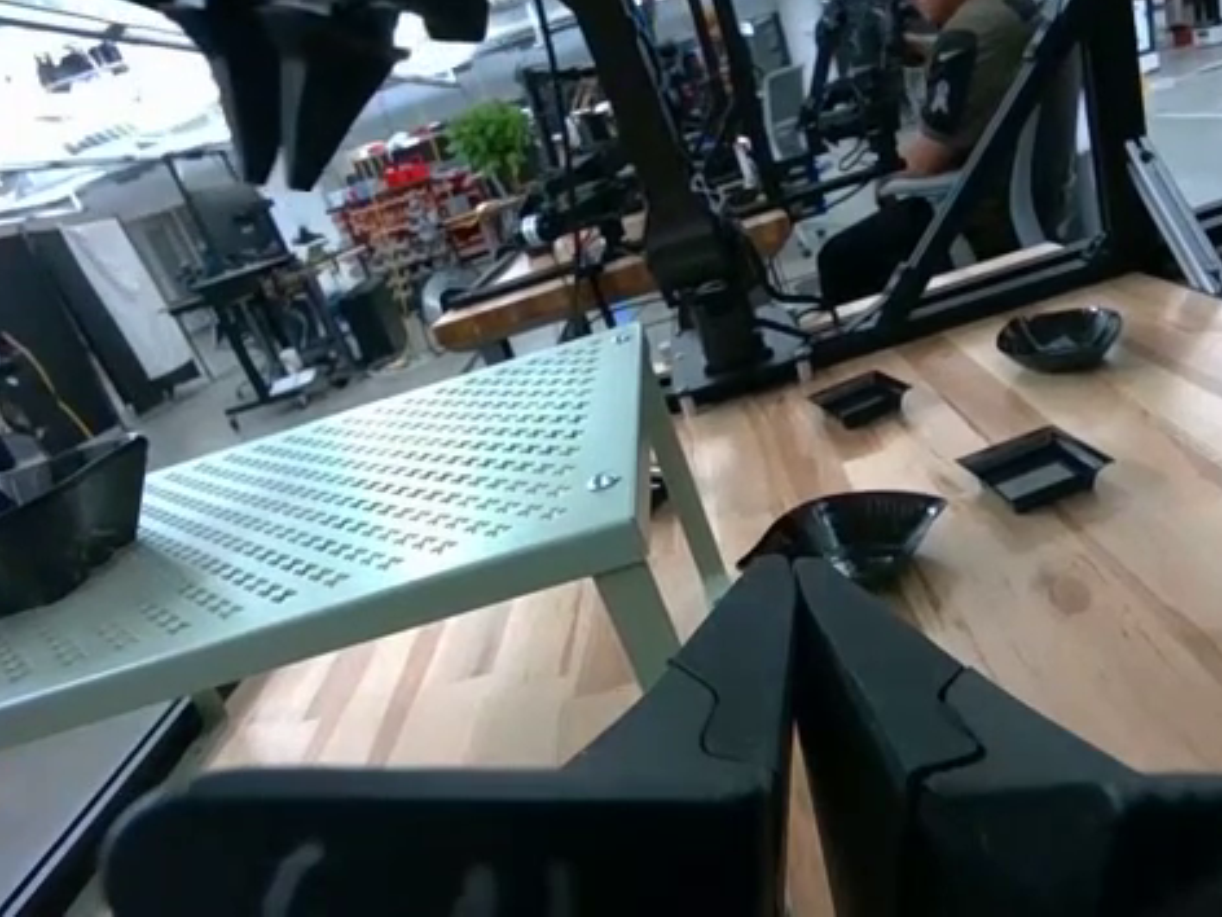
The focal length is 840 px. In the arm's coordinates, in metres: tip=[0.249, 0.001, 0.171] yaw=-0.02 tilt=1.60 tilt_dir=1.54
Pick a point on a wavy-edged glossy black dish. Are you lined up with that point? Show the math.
Wavy-edged glossy black dish: at (9, 540)
Spot straight below the gripper: below the picture
Error right in the picture ≈ -0.299 m
Error up in the picture ≈ 0.194 m
Picture right, in the arm's axes = (cos(yaw), sin(yaw)) = (cos(-0.02), sin(-0.02)) = (1.000, -0.020)
Picture up, in the arm's axes = (-sin(yaw), cos(yaw)) = (0.020, 1.000)
Move = error right × picture right + error up × picture up = -0.299 × (1.000, -0.020) + 0.194 × (0.020, 1.000) = (-0.295, 0.200) m
New position = tip + move = (0.249, 0.001) + (-0.295, 0.200) = (-0.046, 0.201) m
Length of the move = √((-0.295)² + 0.200²) = 0.356 m
Lined up (within 0.02 m)? 0.356 ≥ 0.02, so no
